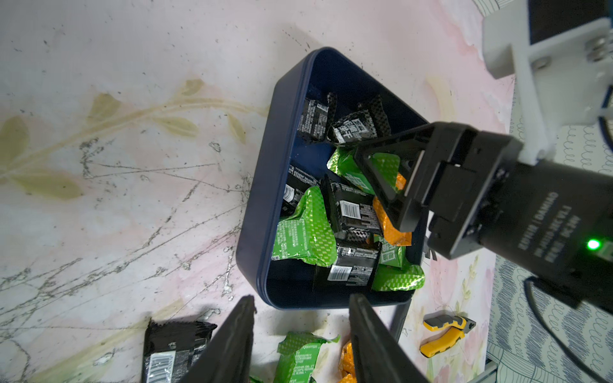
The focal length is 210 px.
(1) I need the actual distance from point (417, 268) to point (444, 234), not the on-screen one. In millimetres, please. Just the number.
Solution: 132
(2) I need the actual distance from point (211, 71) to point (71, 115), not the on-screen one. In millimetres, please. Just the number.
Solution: 93
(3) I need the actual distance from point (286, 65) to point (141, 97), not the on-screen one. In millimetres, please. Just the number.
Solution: 125
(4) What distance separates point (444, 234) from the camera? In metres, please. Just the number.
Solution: 0.117
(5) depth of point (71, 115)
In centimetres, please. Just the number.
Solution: 13.2
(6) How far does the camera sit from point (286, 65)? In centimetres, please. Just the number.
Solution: 20.8
